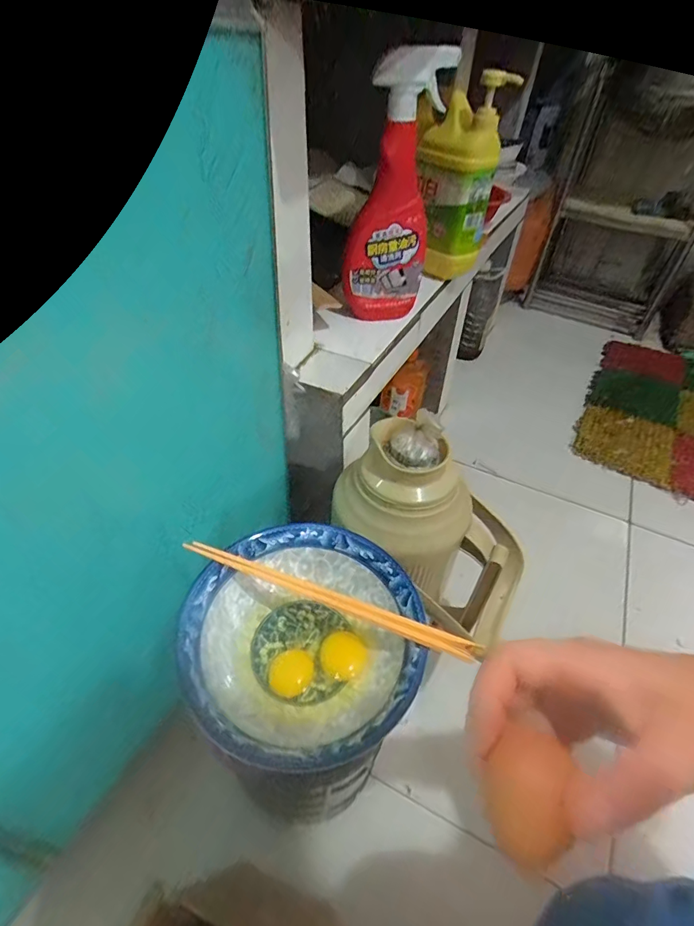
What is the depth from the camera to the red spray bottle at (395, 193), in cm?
51.8
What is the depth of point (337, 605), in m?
0.346
